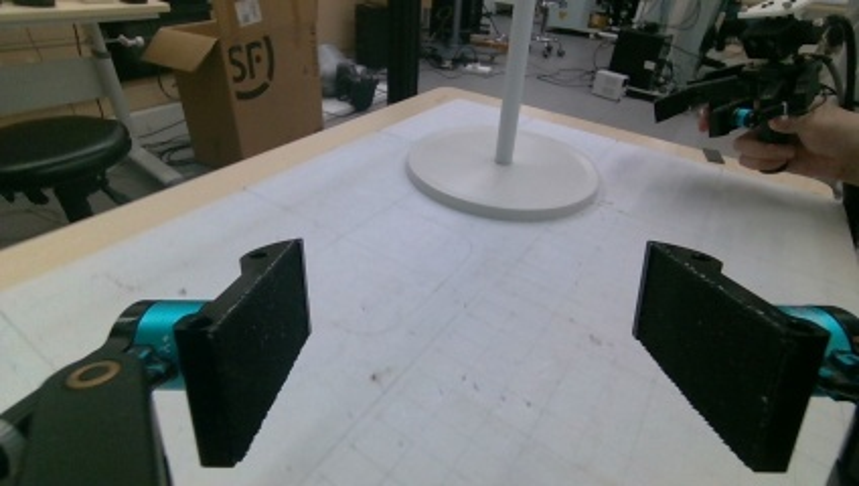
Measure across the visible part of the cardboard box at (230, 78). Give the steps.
Real size ≈ 56.9 cm
Endpoints: (180, 97), (315, 47)
Size in the image = √((315 − 180)² + (97 − 47)²) = 144 px
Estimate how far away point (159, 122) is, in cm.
218.1
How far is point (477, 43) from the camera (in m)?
3.727
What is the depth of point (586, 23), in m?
4.507
